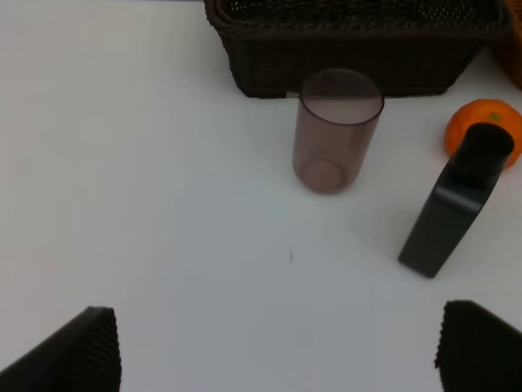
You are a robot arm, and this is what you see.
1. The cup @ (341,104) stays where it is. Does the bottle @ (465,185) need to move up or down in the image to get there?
up
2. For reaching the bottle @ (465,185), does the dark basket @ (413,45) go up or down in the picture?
down
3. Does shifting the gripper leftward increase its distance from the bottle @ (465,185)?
Yes.
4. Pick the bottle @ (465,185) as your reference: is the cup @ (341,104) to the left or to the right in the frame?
left
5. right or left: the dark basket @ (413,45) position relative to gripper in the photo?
right
